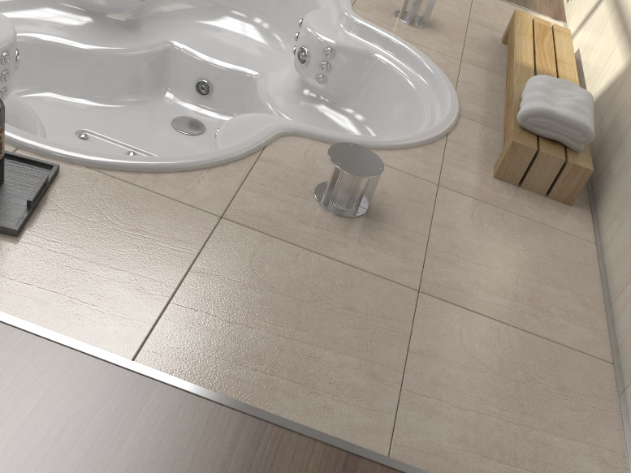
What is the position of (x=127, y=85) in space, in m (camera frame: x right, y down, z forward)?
(-0.81, -0.65, 3.12)

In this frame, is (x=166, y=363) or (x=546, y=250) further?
(x=546, y=250)

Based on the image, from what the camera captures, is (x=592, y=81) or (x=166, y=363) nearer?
(x=166, y=363)

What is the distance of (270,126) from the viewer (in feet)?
6.73

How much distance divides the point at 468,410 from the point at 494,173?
3.20ft

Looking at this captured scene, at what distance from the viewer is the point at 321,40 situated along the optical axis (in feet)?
9.27

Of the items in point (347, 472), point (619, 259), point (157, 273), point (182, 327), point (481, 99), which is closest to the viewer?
point (347, 472)

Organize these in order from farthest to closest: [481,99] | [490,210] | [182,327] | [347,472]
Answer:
[481,99], [490,210], [182,327], [347,472]

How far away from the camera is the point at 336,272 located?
167 cm

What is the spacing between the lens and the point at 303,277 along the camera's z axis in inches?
64.0

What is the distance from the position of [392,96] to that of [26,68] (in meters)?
1.49

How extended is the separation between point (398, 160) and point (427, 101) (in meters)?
0.58

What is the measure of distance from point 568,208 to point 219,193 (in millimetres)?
1098

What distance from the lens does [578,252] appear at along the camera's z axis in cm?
202

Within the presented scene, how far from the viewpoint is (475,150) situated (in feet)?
7.64

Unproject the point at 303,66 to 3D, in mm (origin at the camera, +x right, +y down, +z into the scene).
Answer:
(-49, -691, 2937)

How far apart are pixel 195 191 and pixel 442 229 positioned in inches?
26.0

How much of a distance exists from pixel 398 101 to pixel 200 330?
166 cm

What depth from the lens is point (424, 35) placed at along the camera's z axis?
300 centimetres

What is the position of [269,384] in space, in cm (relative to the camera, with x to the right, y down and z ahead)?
(-9, 28, 136)

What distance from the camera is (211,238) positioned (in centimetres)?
164

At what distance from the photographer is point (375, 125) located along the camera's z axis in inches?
116

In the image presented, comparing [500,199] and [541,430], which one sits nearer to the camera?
[541,430]
